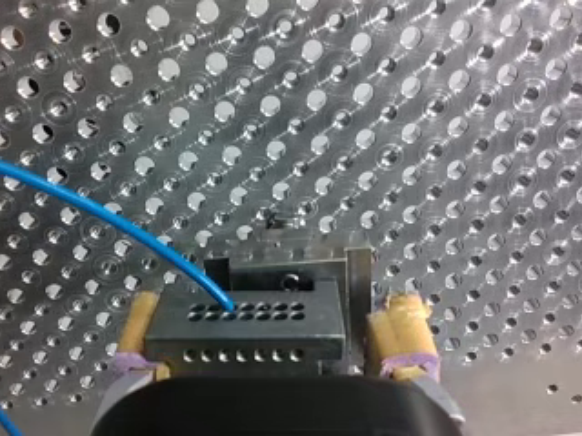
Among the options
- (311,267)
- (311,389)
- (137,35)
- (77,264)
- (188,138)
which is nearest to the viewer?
(311,389)

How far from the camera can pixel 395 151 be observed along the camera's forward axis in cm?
26.5

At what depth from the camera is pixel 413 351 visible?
126mm

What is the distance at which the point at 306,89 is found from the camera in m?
0.25

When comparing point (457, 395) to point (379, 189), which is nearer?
point (379, 189)

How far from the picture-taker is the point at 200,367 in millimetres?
127

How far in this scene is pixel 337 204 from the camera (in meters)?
0.28

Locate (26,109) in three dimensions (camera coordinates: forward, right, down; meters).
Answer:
(0.246, -0.119, -0.049)

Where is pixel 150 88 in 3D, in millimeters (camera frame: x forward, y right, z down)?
(245, -63, -58)

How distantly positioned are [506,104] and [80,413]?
29.1cm

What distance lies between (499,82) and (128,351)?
204 mm

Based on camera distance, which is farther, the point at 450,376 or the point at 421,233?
the point at 450,376

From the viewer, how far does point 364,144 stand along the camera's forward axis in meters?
0.26

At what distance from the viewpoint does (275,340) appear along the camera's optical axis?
0.12 metres

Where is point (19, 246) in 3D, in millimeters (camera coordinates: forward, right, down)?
(275, -139, 14)

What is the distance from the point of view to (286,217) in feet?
0.90

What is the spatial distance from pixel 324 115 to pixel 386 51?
38 millimetres

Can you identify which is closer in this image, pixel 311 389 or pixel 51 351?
pixel 311 389

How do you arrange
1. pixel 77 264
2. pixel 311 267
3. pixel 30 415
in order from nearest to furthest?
pixel 311 267 < pixel 77 264 < pixel 30 415

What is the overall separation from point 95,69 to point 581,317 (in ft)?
0.93

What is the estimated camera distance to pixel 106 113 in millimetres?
249

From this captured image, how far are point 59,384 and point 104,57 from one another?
192 mm
